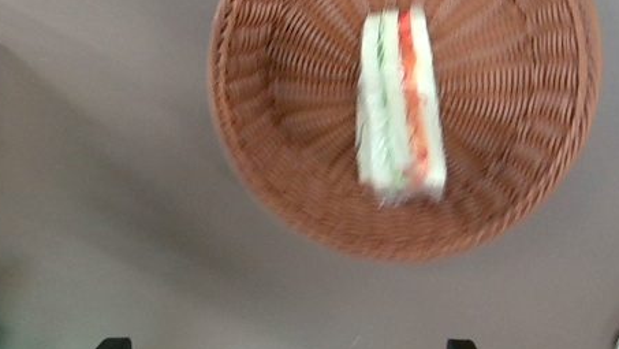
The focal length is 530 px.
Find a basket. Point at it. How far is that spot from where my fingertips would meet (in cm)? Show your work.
Where the fingertips would meet: at (293, 347), depth ≈ 16.3 cm
Basket: at (290, 114), depth ≈ 46.0 cm
Ahead = object depth - fingertip depth = 46.0 - 16.3 = 29.7 cm
Right of the fingertips ≈ -2.5 cm
Down from the fingertips ≈ -10.7 cm
Straight-line distance = sqrt(ahead^2 + right^2 + down^2) = sqrt(29.7^2 + (-2.5)^2 + (-10.7)^2) = 31.7 cm
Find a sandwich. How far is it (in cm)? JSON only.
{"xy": [399, 108], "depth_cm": 36.3}
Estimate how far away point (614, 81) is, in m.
0.428
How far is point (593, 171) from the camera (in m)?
0.457
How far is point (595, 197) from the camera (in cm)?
46.5
